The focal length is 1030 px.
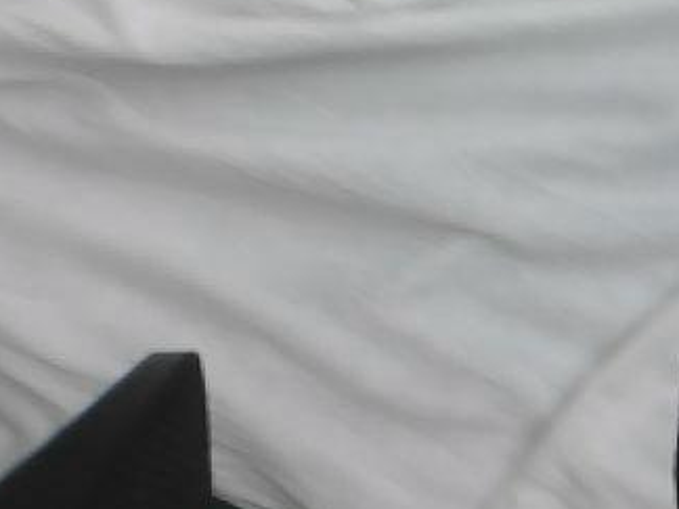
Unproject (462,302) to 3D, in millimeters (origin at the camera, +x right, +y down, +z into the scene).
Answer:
(37, 14, 310)

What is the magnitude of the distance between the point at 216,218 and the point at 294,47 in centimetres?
5.7

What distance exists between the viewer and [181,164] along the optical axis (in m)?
0.314

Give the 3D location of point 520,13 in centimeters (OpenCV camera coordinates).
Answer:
(5.5, -7.4, 30.8)

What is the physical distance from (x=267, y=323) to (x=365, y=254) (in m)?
0.035

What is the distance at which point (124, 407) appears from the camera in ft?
0.343

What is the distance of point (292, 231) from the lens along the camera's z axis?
12.36 inches

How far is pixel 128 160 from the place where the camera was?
0.315 m

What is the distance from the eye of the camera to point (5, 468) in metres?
0.319

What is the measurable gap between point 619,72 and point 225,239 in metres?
0.130

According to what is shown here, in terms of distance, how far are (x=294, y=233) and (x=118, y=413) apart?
21.2 centimetres

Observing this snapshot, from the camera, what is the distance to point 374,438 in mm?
314

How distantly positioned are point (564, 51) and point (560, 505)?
137 millimetres

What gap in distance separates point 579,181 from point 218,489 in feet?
0.458

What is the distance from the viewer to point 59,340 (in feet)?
1.038

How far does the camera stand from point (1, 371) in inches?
12.50

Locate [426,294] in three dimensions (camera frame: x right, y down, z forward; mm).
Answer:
(26, 12, 311)

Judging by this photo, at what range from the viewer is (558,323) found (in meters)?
0.309
